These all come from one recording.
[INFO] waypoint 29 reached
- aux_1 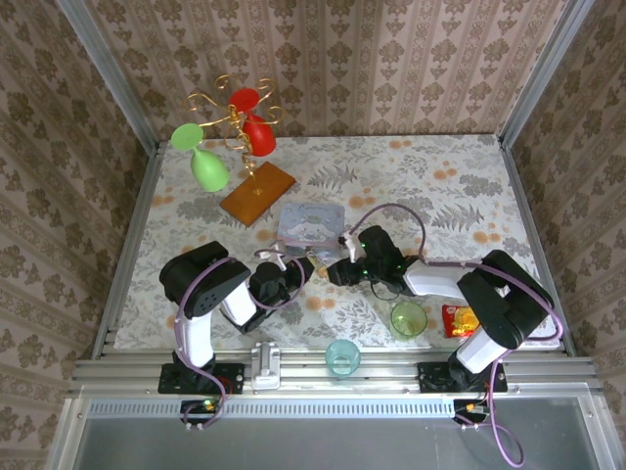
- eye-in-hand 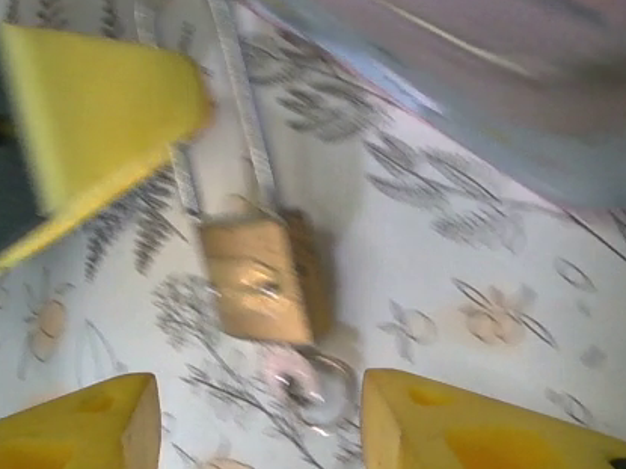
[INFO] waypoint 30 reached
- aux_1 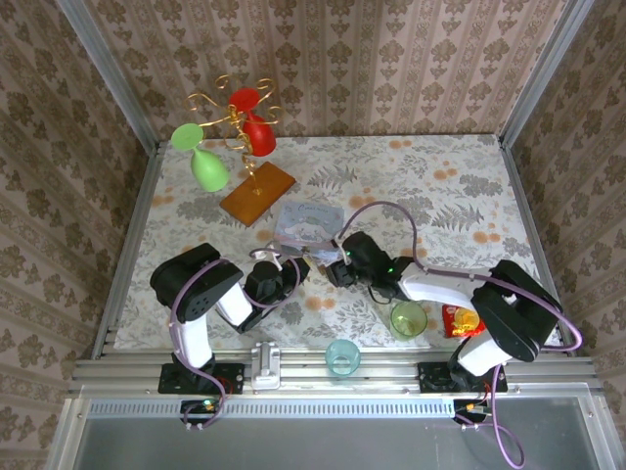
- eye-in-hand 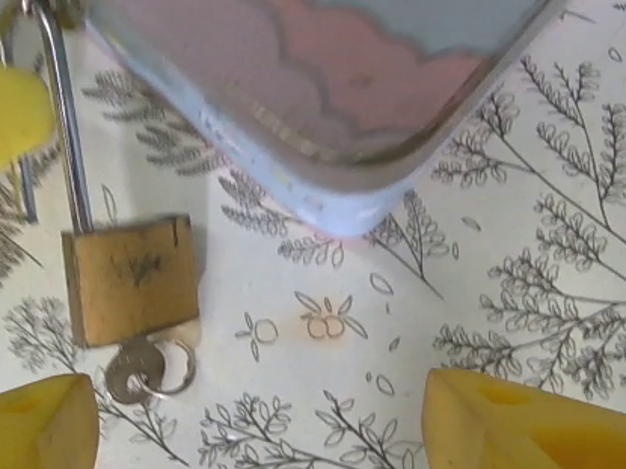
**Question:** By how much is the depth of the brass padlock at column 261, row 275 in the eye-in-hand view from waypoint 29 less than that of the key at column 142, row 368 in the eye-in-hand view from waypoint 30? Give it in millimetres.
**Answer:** 26 millimeters.

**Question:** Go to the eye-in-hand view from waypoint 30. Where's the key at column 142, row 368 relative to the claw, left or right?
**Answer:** Left.

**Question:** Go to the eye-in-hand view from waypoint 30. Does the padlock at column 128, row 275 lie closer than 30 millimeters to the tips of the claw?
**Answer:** No.

